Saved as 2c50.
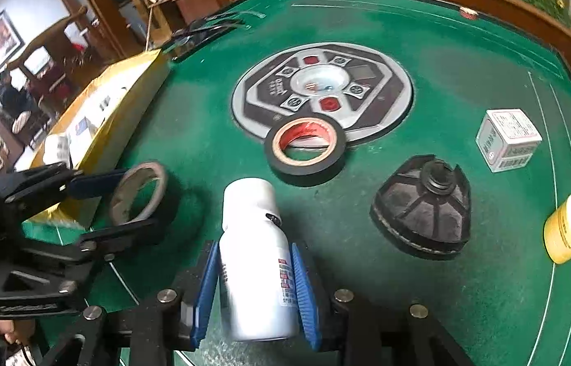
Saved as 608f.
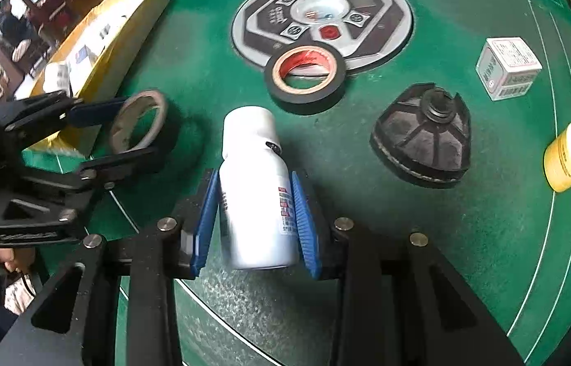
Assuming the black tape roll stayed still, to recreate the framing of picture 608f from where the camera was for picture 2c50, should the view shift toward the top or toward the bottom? Toward the bottom
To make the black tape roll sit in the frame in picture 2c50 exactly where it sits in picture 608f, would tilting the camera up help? No
